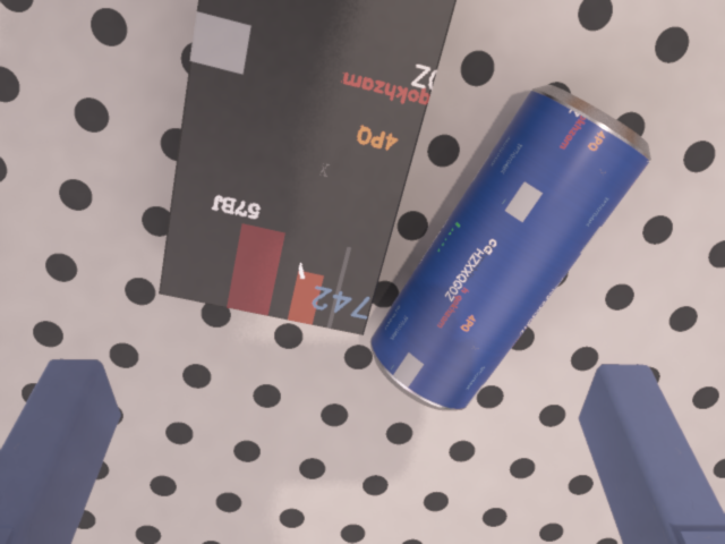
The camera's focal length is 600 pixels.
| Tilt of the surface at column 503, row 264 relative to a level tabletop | 16° |
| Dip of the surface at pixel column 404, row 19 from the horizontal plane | 0° |
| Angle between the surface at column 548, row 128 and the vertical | 41° |
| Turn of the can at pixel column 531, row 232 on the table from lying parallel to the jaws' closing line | 61° |
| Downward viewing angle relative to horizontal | 68° |
